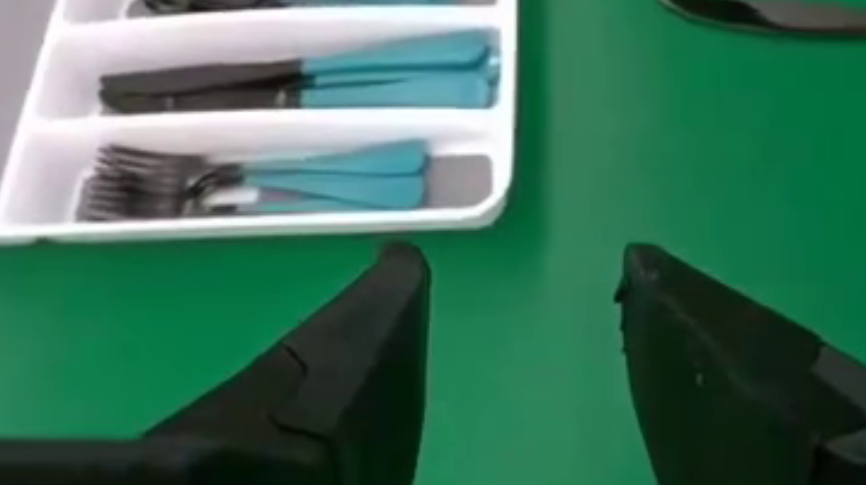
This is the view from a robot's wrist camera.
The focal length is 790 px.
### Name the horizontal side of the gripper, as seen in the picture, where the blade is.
right

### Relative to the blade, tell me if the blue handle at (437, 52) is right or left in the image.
left

